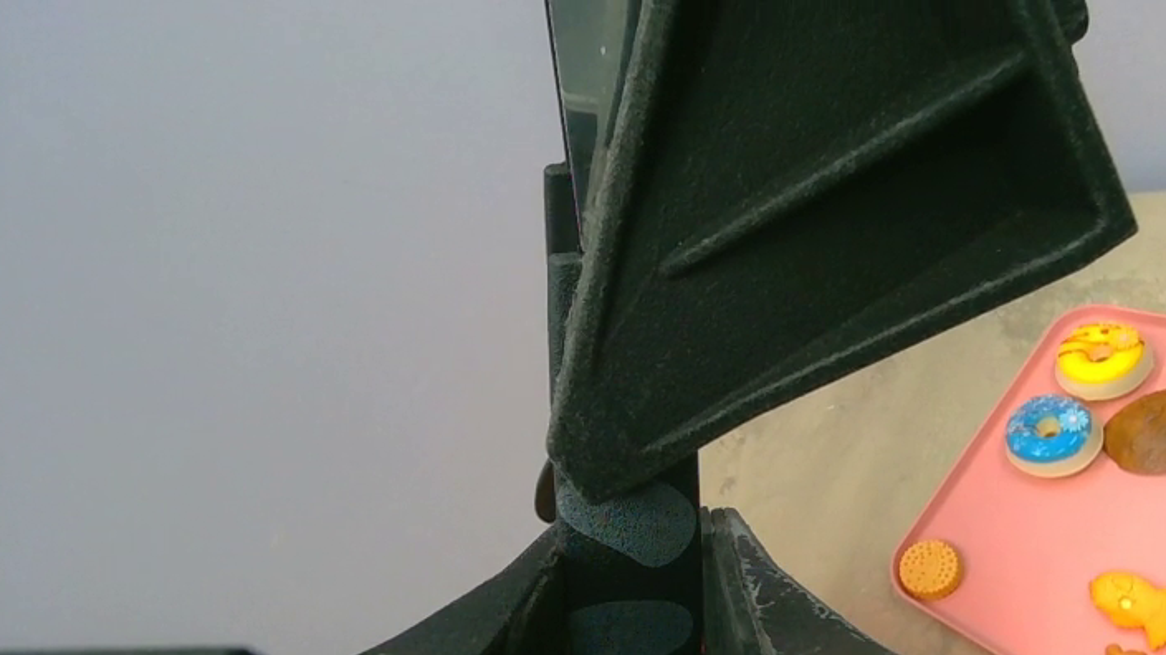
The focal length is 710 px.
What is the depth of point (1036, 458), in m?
0.542
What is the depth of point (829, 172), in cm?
8.4
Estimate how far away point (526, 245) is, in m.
0.697
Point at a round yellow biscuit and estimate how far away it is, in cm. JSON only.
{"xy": [930, 561], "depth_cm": 56.1}
